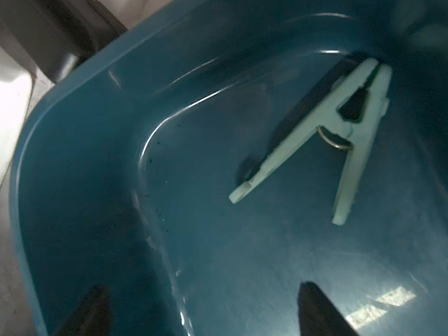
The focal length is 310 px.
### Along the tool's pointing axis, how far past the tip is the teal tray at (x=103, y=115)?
5.7 cm

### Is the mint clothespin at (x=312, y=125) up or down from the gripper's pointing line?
Up

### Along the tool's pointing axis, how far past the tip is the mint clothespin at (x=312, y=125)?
4.8 cm

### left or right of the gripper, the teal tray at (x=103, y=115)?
Left

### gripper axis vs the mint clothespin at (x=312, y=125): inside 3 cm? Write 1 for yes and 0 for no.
0

